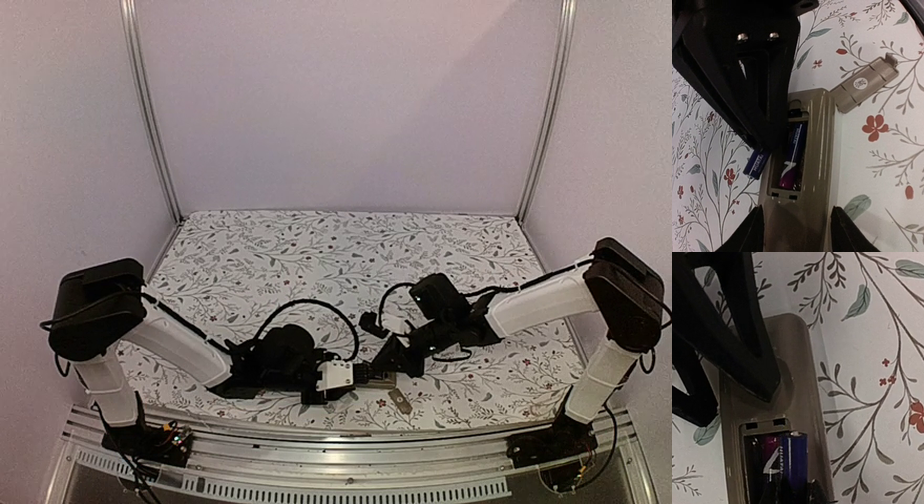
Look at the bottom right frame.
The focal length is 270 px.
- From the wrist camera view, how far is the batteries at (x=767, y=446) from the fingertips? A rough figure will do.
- 1 inch.
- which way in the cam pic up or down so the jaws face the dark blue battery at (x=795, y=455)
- Up.
